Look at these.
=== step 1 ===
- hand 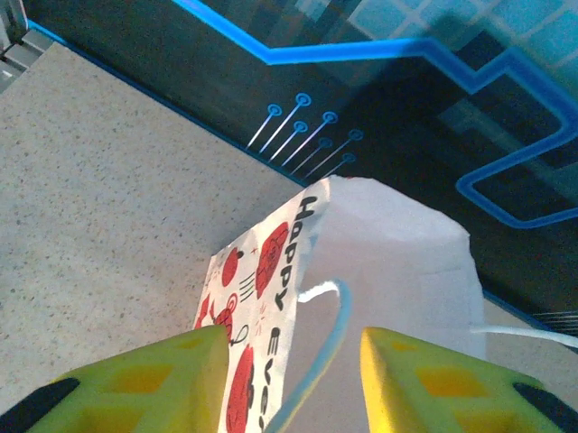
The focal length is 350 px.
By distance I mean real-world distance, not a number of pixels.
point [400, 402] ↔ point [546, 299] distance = 690 mm
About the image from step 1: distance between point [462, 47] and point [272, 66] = 178 mm
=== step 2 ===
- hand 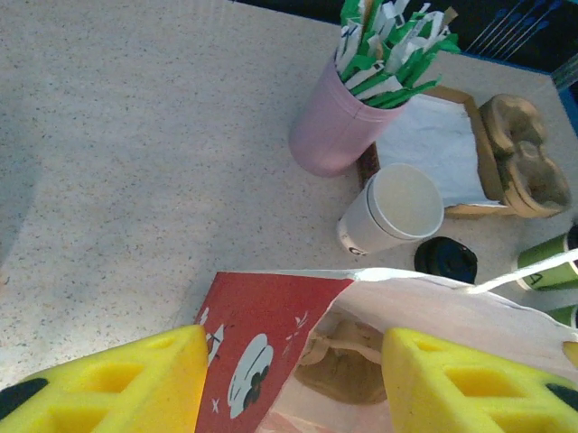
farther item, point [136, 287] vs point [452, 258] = point [452, 258]
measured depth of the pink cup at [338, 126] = 408 mm
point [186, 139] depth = 464 mm
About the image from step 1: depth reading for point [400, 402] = 62 mm
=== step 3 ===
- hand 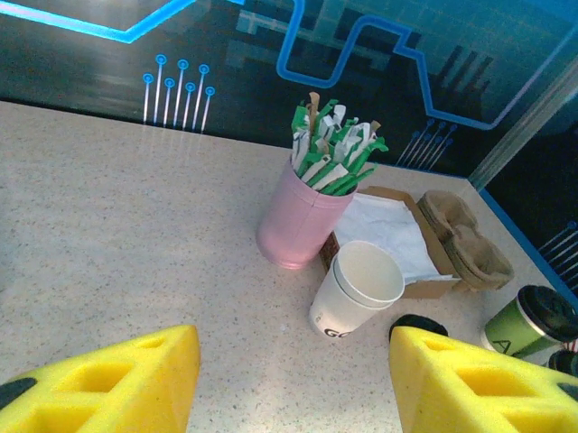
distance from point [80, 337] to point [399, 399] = 392 mm
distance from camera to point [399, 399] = 87 mm
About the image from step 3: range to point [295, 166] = 440 mm
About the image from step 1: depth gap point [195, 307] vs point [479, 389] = 333 mm
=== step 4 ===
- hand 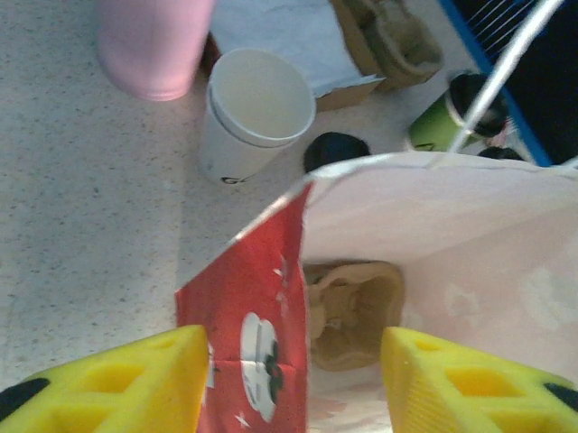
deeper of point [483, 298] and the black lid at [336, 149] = the black lid at [336, 149]
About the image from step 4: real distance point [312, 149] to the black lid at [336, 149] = 28 mm
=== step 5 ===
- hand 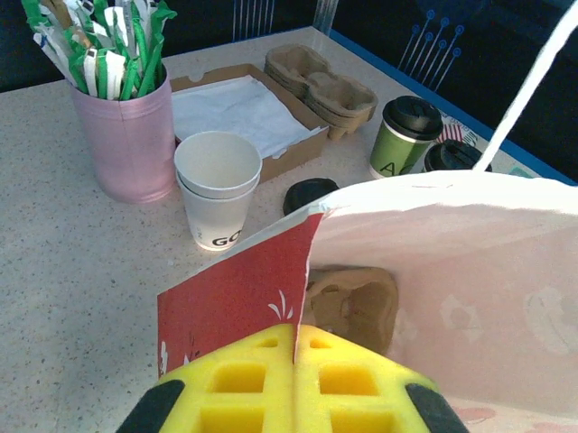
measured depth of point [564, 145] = 674 mm
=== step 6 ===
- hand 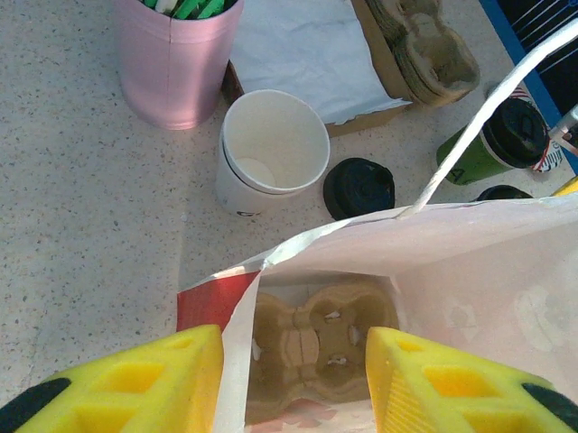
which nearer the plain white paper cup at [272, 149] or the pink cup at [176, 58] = the pink cup
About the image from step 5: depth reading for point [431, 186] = 95 mm
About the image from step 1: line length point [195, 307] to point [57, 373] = 138 mm
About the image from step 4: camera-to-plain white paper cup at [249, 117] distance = 350 mm
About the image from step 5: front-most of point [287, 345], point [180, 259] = point [287, 345]
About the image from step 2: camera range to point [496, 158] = 576 mm
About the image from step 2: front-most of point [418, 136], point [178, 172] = point [178, 172]
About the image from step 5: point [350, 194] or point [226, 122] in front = point [350, 194]
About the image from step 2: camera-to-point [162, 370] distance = 67 mm
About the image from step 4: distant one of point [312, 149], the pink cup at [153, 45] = point [312, 149]
